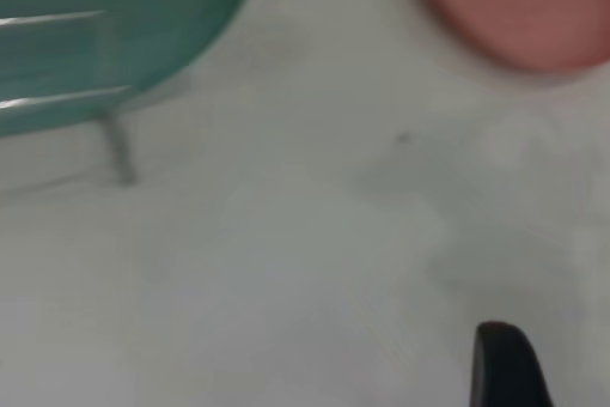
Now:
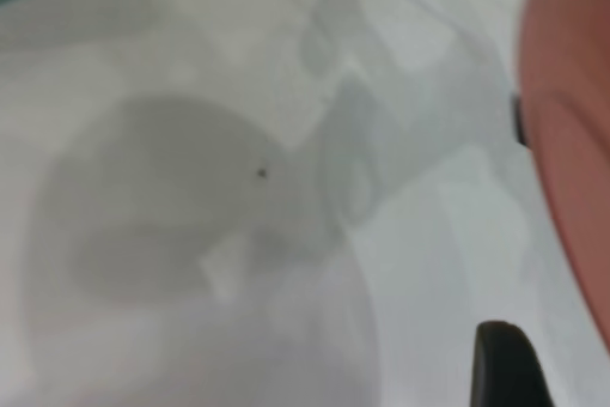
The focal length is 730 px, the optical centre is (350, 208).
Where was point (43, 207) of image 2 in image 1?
[229, 283]
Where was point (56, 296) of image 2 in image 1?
[243, 333]
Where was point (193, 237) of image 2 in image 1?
[321, 289]
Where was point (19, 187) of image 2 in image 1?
[214, 274]
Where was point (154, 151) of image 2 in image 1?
[288, 241]
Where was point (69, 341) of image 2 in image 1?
[254, 358]
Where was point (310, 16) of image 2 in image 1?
[380, 135]
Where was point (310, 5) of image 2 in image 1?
[379, 128]
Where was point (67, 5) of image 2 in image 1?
[226, 168]
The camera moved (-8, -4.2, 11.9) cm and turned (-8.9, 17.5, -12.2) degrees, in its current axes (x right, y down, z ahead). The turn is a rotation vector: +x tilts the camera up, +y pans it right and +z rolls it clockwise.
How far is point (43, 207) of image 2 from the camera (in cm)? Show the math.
In image 1: (229, 283)
Lens distortion: small
Corrected for the turn = (229, 283) rotated by (8.9, -17.5, 12.2) degrees = (-21, 115)
Parallax in y = 115 - 207 = -92 px
Pixels from centre = 115 - 208 = -93 px
Depth = (focal length · move down - pixels from centre · move ahead) / parallax = (730 · (-4.2) - (-93) · 11.9) / (-92) = (-3066 - (-1106.7)) / (-92) = -1959.3 / (-92) = 21.3 cm
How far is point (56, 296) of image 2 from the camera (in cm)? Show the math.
In image 1: (243, 333)
Lens distortion: small
Corrected for the turn = (243, 333) rotated by (8.9, -17.5, 12.2) degrees = (-14, 172)
Parallax in y = 172 - 296 = -124 px
Pixels from centre = 172 - 208 = -36 px
Depth = (focal length · move down - pixels from centre · move ahead) / parallax = (730 · (-4.2) - (-36) · 11.9) / (-124) = (-3066 - (-428.4)) / (-124) = -2637.6 / (-124) = 21.3 cm
